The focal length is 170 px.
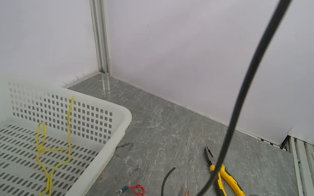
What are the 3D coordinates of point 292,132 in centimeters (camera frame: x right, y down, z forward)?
(43.6, 10.3, 47.8)

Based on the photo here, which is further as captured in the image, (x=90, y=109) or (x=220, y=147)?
(x=220, y=147)

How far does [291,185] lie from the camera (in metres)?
0.35

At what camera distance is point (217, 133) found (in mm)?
476

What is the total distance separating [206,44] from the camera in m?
0.51

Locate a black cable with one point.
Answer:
(246, 87)

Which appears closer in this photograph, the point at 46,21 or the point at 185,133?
the point at 185,133

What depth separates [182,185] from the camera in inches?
13.62

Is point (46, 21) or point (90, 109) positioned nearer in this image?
point (90, 109)

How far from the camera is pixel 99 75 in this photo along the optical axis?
2.256ft

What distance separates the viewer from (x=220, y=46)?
0.49 m

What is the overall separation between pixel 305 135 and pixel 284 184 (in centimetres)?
21.4

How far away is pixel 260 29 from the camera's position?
1.383 feet

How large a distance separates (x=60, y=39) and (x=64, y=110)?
276 mm

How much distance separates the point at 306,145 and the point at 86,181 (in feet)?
1.99

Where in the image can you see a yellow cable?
[50,182]

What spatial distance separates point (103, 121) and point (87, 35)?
0.40 metres

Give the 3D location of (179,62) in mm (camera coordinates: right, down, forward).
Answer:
(80, -110, 581)

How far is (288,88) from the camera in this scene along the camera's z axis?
436 mm
